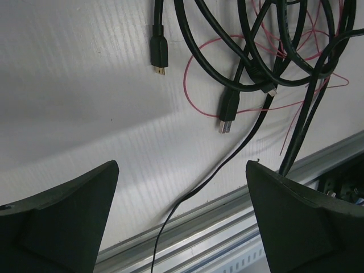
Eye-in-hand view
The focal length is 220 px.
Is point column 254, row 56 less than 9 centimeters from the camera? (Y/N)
N.
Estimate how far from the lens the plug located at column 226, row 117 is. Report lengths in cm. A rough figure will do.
It's 20 centimeters away.
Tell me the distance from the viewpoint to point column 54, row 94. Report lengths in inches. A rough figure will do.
About 6 inches.
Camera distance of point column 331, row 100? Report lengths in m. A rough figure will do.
The depth is 0.27 meters.
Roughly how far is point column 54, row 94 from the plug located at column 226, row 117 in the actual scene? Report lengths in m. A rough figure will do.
Best guess: 0.14 meters.
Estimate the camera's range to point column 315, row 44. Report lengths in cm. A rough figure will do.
Roughly 22 centimeters.
